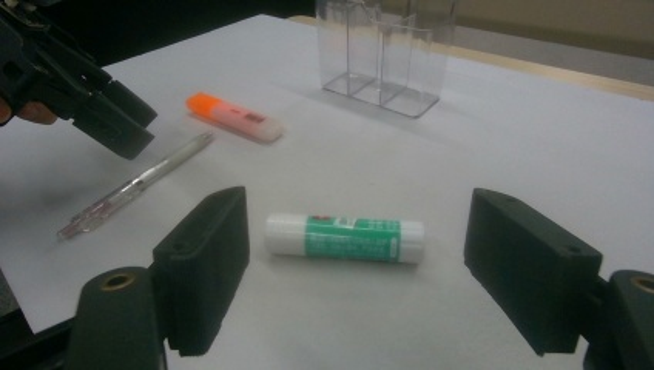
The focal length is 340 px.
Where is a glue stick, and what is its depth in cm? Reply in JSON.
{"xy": [347, 238], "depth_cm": 19.9}
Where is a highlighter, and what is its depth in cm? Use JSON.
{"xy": [258, 127], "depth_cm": 31.6}
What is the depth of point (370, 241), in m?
0.198
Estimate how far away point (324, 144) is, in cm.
31.2
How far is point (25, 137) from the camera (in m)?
0.341
